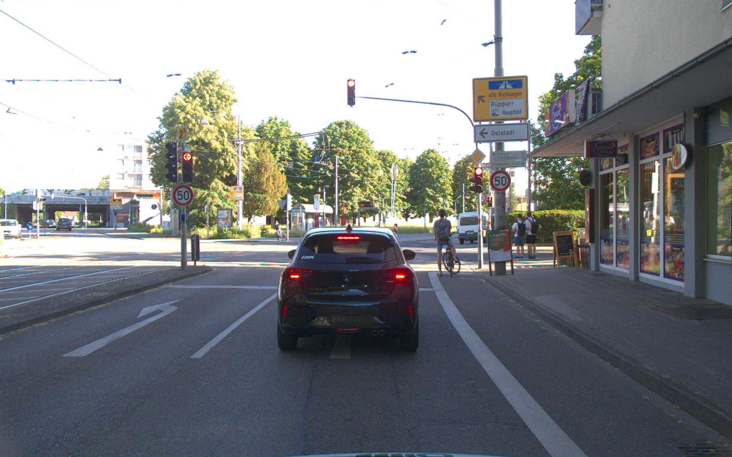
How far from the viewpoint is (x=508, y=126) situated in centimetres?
1747

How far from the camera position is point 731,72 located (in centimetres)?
810

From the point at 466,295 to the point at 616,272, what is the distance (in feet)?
16.0

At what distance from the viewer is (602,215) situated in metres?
16.6

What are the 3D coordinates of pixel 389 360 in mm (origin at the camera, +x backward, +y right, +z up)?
(-6871, 198, -1442)

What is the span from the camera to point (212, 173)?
195 ft

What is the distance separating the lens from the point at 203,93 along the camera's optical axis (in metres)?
58.1

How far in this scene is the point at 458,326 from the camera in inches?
358

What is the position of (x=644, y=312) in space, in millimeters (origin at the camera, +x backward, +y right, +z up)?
(-9145, 4041, -1240)

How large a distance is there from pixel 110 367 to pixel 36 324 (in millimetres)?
3085

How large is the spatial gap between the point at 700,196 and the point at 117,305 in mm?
10369

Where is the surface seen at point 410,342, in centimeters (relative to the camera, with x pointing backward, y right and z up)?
(-724, 45, -132)

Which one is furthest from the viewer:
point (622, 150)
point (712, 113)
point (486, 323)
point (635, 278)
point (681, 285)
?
point (622, 150)

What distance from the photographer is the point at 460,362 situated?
6.86 meters

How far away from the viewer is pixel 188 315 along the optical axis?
32.6 ft

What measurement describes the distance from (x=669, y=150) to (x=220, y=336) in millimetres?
9248

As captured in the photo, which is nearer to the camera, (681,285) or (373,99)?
(681,285)

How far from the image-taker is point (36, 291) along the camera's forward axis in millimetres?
13276

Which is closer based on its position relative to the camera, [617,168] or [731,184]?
[731,184]

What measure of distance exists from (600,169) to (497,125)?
9.93 feet

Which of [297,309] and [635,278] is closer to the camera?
[297,309]

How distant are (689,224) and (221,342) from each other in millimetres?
8337

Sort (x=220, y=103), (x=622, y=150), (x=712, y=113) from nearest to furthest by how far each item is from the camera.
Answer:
(x=712, y=113) < (x=622, y=150) < (x=220, y=103)
